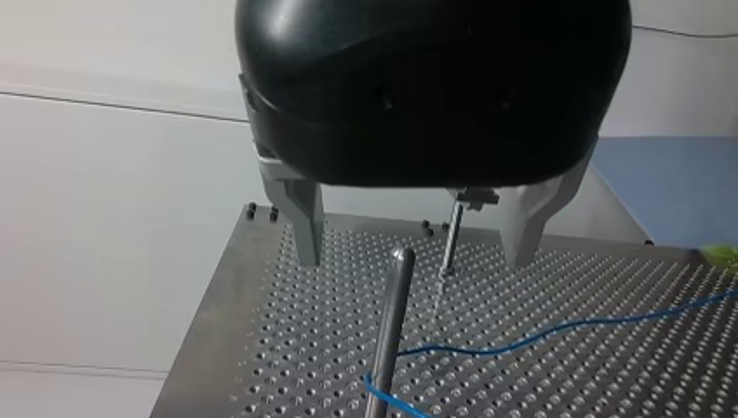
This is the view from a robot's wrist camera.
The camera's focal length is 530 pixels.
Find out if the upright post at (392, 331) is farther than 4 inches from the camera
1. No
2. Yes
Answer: 2
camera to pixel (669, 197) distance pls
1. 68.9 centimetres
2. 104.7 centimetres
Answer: 2
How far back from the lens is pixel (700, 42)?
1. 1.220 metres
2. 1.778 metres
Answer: 1
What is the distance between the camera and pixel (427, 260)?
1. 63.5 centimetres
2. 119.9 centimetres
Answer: 1
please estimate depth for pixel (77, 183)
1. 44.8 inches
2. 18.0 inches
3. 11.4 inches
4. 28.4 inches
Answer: 1
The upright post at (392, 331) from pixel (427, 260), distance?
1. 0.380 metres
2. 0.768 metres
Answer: 1
